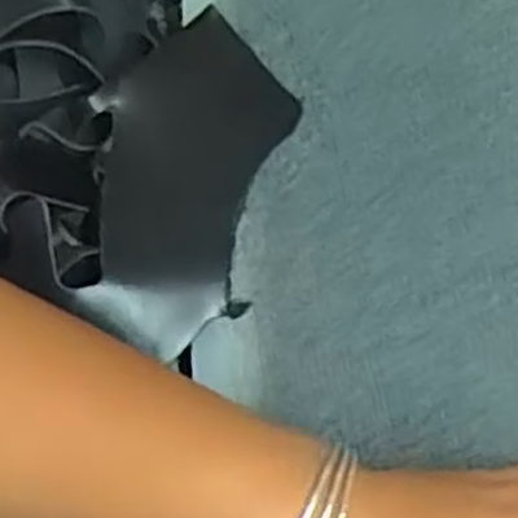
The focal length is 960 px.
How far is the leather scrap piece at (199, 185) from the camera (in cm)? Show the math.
Edge pixels: (226, 19), (109, 332)
Physical span ~ 15.2 cm
Span in the image = sqrt((226 - 109)**2 + (332 - 19)**2) = 334 px
Distance = focal length * physical span / span in the image = 960 * 15.2 / 334 = 43.7 cm
